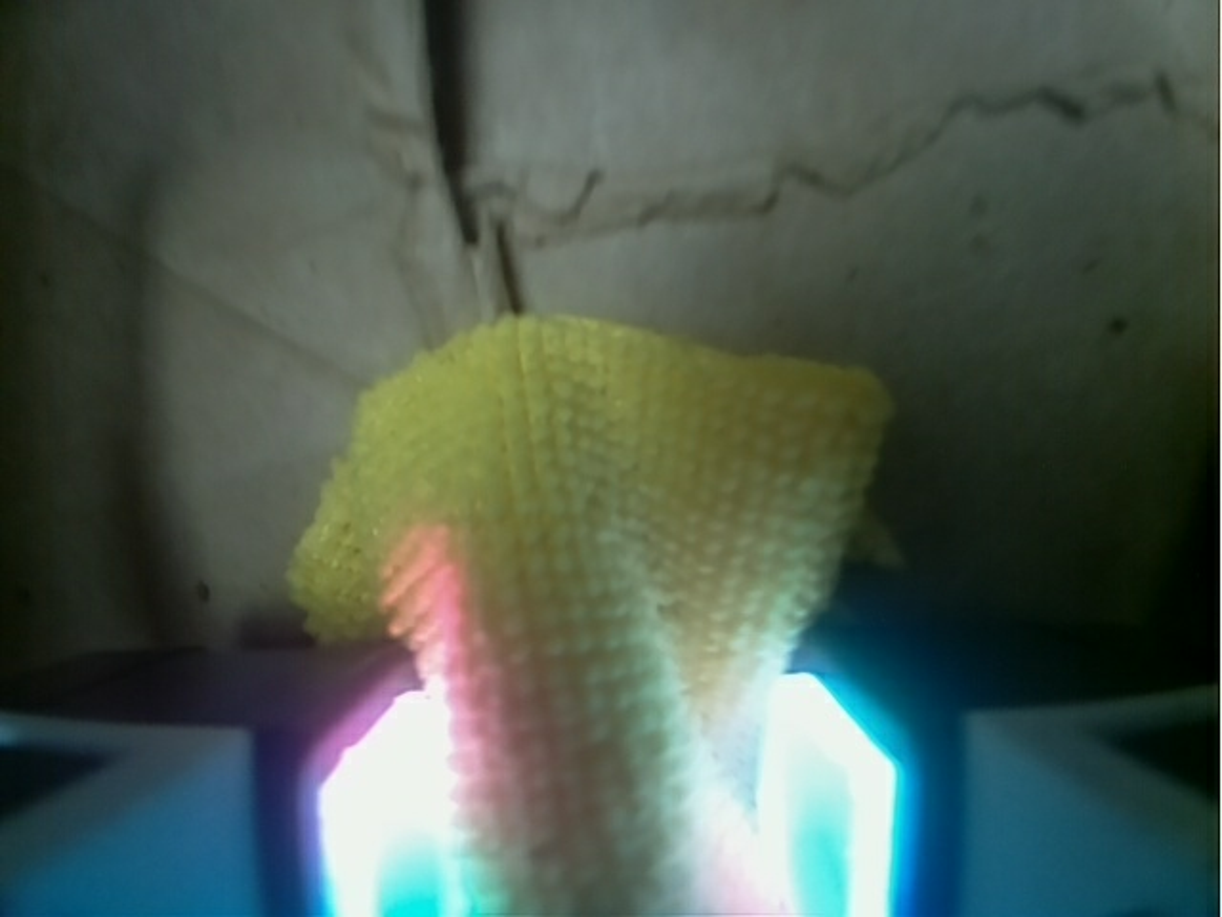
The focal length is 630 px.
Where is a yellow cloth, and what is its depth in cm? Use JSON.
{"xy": [596, 516], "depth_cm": 5.8}
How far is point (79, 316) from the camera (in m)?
0.063
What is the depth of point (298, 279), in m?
0.059
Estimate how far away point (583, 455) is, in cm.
5.8
